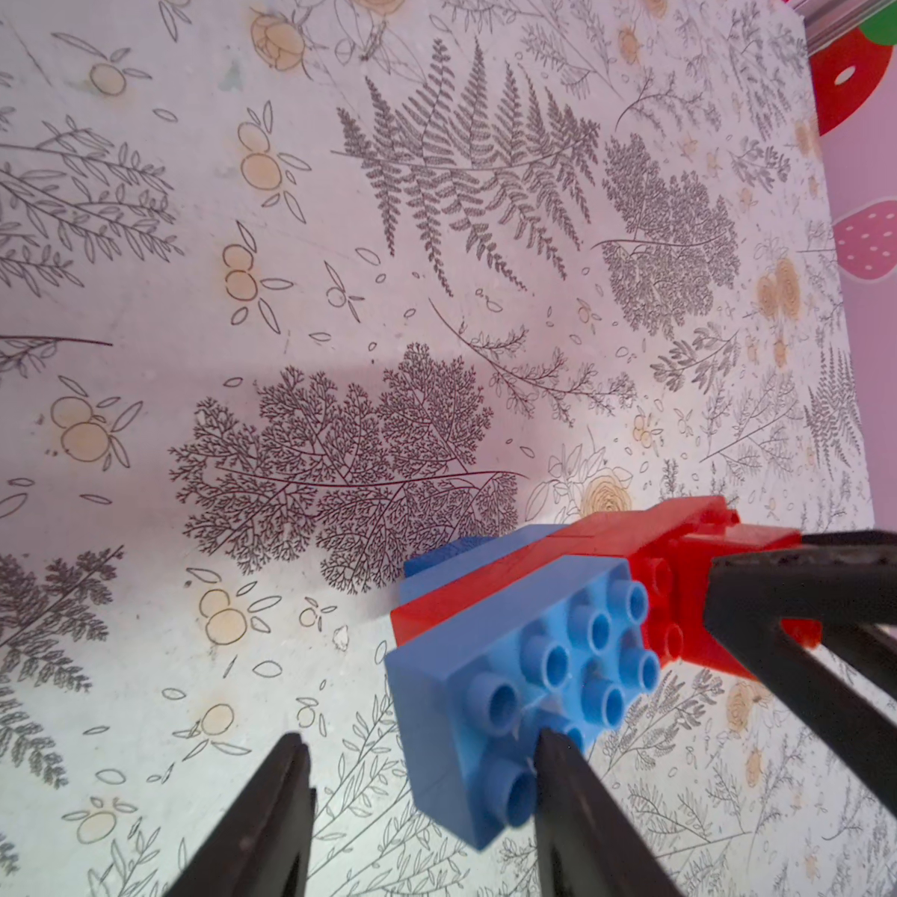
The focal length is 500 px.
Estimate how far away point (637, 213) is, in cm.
28.5
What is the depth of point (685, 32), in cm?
33.2
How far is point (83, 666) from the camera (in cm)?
12.9
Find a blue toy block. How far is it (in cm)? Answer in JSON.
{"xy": [534, 661], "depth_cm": 8.7}
